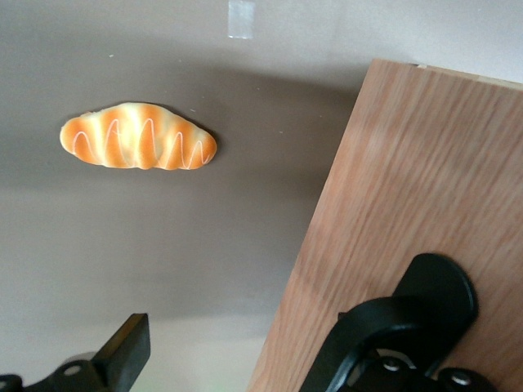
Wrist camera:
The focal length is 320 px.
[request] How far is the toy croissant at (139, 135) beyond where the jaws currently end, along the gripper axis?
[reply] 13.0 cm
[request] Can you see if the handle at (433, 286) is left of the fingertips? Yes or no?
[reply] no
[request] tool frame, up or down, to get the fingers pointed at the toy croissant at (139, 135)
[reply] up
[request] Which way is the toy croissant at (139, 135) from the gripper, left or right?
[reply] left
